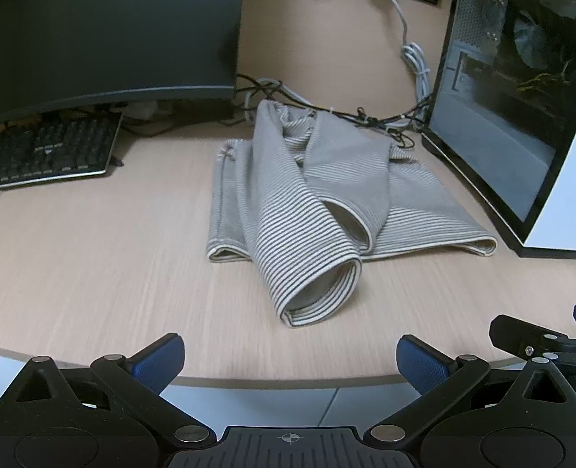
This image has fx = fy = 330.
Q: Locate a desk with one point. Return JSON.
A: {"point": [66, 274]}
Q: From the camera, how far is the black keyboard (inches)? Return JSON.
A: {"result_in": 14.9}
Q: How far away from the viewer does the striped garment near (311, 194) sit (inches)? Return JSON.
A: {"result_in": 10.1}
Q: How far into the scene is the dark monitor near (79, 30), counting from the camera (inches)? Return JSON.
A: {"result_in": 13.1}
